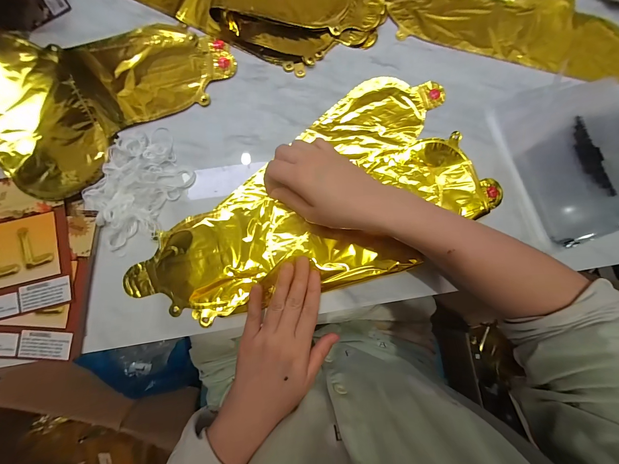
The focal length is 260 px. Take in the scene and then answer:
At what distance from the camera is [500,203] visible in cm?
34.1

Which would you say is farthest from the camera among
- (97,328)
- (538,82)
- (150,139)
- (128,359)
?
(128,359)

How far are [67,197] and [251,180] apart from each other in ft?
0.704

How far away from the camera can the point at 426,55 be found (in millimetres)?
365

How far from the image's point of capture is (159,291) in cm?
30.7

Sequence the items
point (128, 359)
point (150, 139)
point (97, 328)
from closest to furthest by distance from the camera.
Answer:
point (97, 328)
point (150, 139)
point (128, 359)

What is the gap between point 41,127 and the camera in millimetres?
324

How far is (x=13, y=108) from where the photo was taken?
0.325 metres

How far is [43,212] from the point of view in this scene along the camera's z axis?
0.304 meters

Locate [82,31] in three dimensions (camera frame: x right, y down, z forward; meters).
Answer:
(-0.302, -0.268, 0.349)

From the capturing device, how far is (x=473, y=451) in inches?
8.08

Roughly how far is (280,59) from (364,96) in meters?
0.126

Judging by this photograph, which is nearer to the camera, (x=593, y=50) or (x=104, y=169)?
(x=104, y=169)

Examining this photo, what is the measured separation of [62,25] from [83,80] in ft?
0.310

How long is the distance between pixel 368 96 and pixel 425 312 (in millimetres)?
392

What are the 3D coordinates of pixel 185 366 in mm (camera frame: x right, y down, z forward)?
(-277, 300, 585)

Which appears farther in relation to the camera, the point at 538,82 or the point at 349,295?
the point at 538,82

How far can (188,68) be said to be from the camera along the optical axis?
343 millimetres

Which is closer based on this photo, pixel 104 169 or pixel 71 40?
pixel 104 169

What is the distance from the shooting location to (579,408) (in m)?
0.201

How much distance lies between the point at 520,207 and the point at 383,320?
0.277m

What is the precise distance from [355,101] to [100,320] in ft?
1.349

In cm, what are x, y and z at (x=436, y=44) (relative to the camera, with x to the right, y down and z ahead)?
(17.8, -26.4, 36.8)
